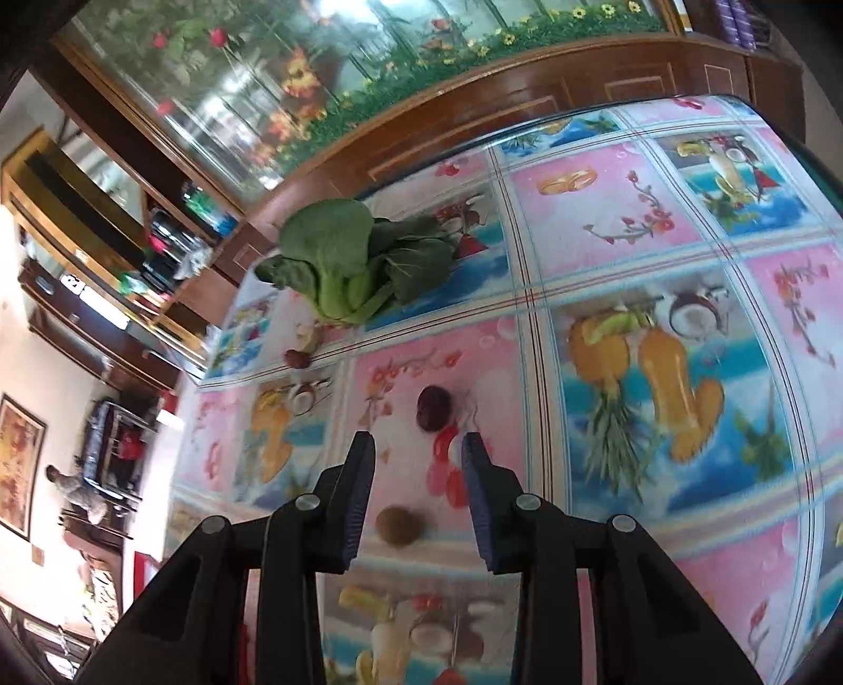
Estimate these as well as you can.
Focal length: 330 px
Reading the picture as a north-up map, is the dark red fruit @ <433, 409> further north than the small brown fruit @ <399, 523>? Answer: yes
A horizontal line sweeps up the photo from the bottom edge. Which of the small brown fruit @ <399, 523> or the dark red fruit @ <433, 409> does it touch first? Answer: the small brown fruit
